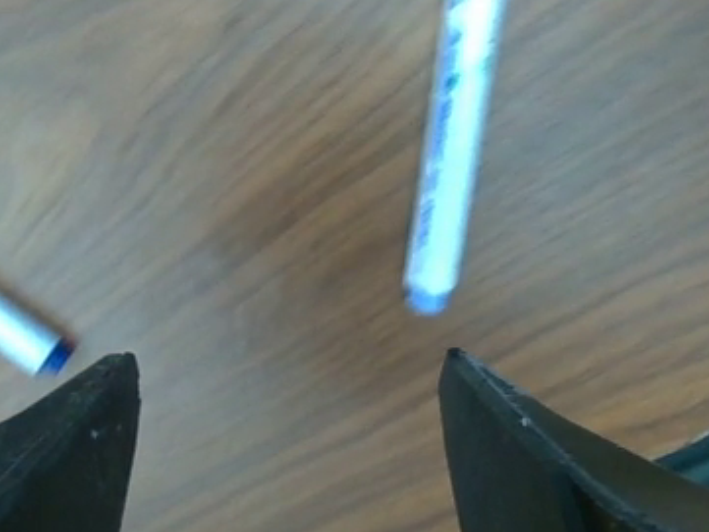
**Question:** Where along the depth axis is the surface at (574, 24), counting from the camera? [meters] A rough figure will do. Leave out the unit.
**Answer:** 0.20

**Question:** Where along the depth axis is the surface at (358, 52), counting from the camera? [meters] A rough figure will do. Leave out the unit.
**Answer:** 0.20

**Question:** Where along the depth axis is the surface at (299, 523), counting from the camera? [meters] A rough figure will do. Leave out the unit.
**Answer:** 0.23

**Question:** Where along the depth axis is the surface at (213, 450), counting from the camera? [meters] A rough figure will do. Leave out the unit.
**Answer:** 0.23

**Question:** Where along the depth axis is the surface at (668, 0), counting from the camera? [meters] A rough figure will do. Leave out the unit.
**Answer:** 0.20

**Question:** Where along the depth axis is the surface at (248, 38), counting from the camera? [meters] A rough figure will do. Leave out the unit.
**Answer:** 0.19

